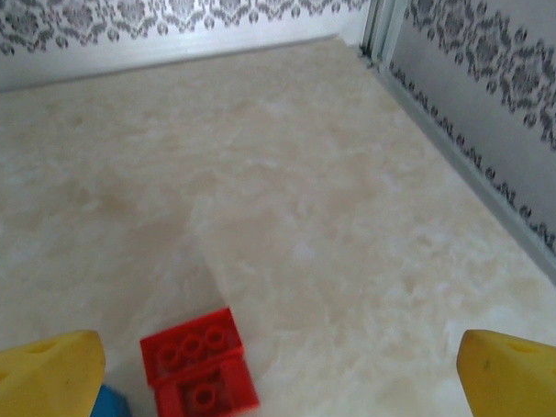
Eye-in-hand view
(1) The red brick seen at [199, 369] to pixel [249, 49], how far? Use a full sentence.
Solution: The estimated distance from pixel [249, 49] to the red brick seen at [199, 369] is 17.1 in.
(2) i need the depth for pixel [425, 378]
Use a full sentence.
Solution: The depth at pixel [425, 378] is 9.8 in.
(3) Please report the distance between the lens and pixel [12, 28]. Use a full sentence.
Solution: Pixel [12, 28] appears at a camera distance of 16.0 in.
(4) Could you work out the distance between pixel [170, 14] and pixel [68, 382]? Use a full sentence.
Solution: The estimated distance from pixel [68, 382] to pixel [170, 14] is 18.5 in.
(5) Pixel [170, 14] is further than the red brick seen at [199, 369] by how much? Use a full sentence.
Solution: Depth-wise, pixel [170, 14] exceeds the red brick seen at [199, 369] by 8.6 in.
